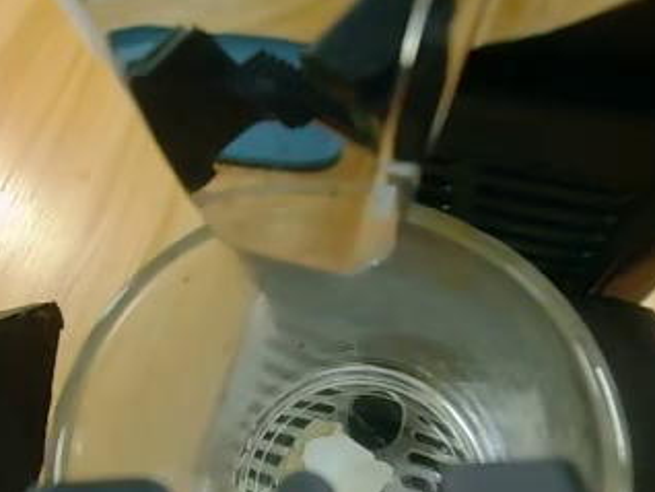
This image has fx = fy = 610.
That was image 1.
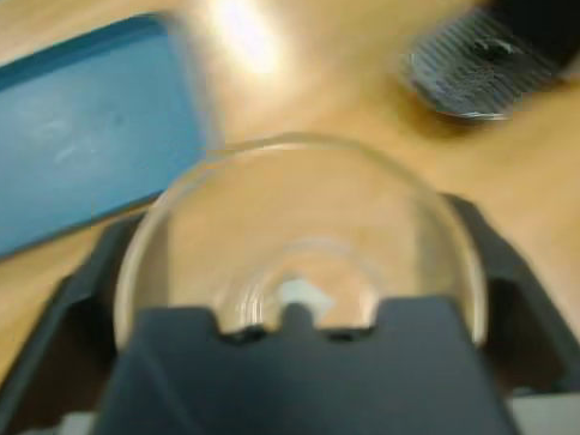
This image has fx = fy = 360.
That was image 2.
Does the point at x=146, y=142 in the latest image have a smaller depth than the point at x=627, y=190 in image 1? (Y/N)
N
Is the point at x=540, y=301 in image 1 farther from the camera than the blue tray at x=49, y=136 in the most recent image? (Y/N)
N
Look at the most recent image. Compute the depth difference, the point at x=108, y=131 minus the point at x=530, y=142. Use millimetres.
38
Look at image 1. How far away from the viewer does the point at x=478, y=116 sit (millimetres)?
78
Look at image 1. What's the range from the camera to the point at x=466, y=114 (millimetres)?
78
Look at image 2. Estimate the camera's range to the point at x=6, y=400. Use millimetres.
62
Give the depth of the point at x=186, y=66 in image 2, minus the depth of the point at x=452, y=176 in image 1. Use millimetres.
202
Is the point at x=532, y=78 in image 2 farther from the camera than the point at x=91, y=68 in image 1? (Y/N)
N
